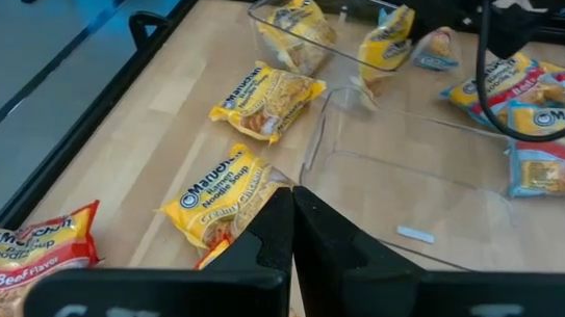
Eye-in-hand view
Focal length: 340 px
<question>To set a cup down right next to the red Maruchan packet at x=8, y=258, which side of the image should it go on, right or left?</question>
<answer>left</answer>
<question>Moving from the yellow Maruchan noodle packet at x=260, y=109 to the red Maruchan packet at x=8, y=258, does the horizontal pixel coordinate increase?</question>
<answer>no</answer>
